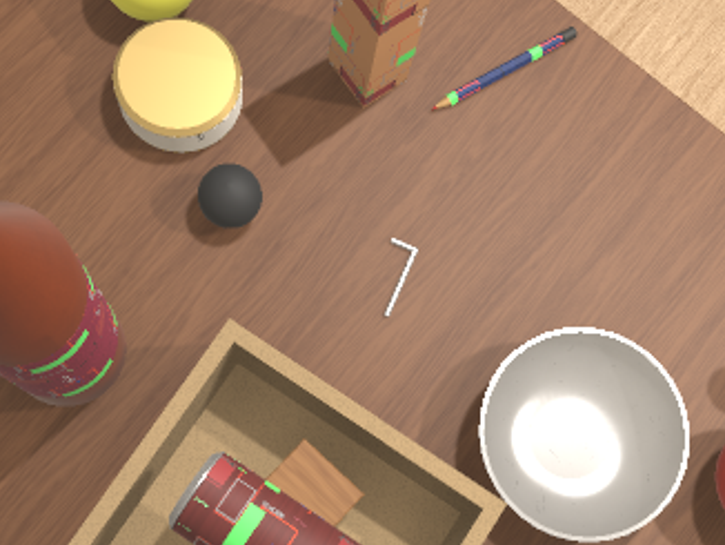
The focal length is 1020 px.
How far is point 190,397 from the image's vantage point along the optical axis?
1.968 ft

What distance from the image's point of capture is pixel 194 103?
0.691 meters

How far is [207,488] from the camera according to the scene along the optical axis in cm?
55.6

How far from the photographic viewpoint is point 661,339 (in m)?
0.715
